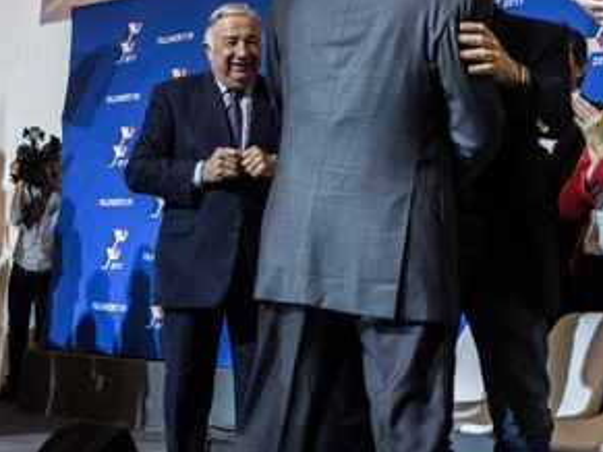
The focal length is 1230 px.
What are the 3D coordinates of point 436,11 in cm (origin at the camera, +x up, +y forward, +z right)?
(39, 228, 24)

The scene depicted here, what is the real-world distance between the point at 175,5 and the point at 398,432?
576cm

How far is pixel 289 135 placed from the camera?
240cm

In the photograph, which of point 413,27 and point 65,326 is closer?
point 413,27

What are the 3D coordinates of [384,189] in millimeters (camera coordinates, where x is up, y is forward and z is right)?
(64, 2250, 147)

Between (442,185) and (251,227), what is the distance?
1549 millimetres

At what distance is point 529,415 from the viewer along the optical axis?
282 centimetres

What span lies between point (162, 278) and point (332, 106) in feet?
5.47

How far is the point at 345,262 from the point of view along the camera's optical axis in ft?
7.40

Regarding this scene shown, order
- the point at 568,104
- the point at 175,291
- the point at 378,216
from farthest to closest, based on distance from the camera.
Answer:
the point at 175,291, the point at 568,104, the point at 378,216

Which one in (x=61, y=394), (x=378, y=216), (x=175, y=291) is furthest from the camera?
(x=61, y=394)

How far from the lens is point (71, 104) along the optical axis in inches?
325

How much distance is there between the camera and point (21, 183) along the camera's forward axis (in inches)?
329

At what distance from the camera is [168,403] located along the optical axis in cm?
379

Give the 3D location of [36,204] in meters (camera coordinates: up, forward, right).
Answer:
(0.15, 8.30, -1.81)

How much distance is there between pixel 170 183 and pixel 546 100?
4.49 ft

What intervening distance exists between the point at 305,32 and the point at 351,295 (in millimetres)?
523

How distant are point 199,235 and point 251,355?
406 mm

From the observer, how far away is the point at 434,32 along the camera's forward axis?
2284 mm

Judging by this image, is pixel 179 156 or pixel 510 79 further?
pixel 179 156

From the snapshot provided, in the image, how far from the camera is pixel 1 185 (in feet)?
30.3

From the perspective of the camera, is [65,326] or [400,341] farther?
[65,326]

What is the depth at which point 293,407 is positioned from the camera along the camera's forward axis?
7.72ft
